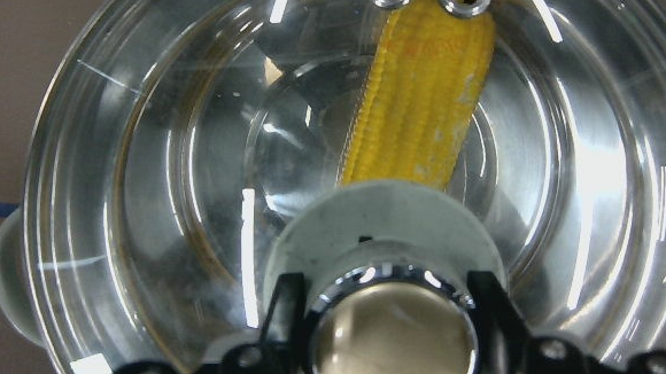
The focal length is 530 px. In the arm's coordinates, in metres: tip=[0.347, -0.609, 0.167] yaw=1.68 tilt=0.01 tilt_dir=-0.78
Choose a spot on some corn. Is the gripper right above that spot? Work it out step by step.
Corn: at (433, 56)
Where the gripper would land: (384, 301)
Offset right in the image ≈ 0.026 m
Offset up in the image ≈ 0.072 m
Image right, in the arm's axes = (cos(yaw), sin(yaw)) = (cos(1.68), sin(1.68)) = (-0.109, 0.994)
Image up, in the arm's axes = (-sin(yaw), cos(yaw)) = (-0.994, -0.109)
Move = offset right × image right + offset up × image up = 0.026 × (-0.109, 0.994) + 0.072 × (-0.994, -0.109) = (-0.074, 0.018) m
New position = tip + move = (0.347, -0.609) + (-0.074, 0.018) = (0.273, -0.591) m
Distance to move = √((-0.074)² + 0.018²) = 0.076 m
Lined up (within 0.02 m)? 0.076 ≥ 0.02, so no
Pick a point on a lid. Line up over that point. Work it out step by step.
Lid: at (199, 111)
Where the gripper would land: (384, 301)
Offset right in the image ≈ -0.078 m
Offset up in the image ≈ 0.048 m
Image right, in the arm's axes = (cos(yaw), sin(yaw)) = (cos(1.68), sin(1.68)) = (-0.109, 0.994)
Image up, in the arm's axes = (-sin(yaw), cos(yaw)) = (-0.994, -0.109)
Move = offset right × image right + offset up × image up = -0.078 × (-0.109, 0.994) + 0.048 × (-0.994, -0.109) = (-0.039, -0.083) m
New position = tip + move = (0.347, -0.609) + (-0.039, -0.083) = (0.308, -0.692) m
Distance to move = √((-0.039)² + (-0.083)²) = 0.092 m
Lined up already (within 0.02 m)? 0.092 ≥ 0.02, so no
